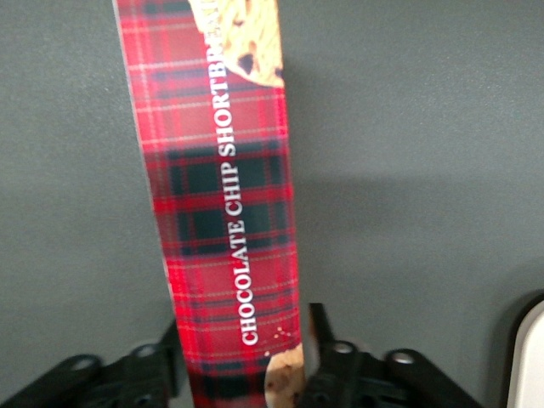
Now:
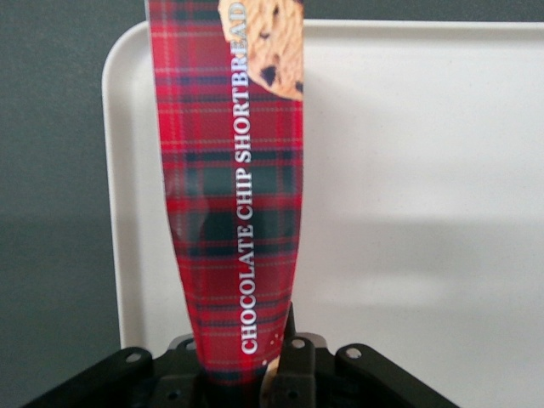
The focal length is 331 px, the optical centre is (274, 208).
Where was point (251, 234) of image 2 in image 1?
moved
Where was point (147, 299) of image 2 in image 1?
out of view
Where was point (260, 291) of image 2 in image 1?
moved
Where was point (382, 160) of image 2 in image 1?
out of view
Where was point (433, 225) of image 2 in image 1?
out of view
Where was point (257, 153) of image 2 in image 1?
moved
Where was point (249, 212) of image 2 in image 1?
moved
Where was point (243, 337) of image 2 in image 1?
moved
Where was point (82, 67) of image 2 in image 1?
[476, 320]
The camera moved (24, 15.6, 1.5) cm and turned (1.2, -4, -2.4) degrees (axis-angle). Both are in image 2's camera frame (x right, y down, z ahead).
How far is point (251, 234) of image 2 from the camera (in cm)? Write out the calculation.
Match in image 1: it moved, so can't triangulate
Depth ≈ 9.0 cm
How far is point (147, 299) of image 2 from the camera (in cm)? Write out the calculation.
Match in image 1: out of view, so can't triangulate
Depth ≈ 19.8 cm
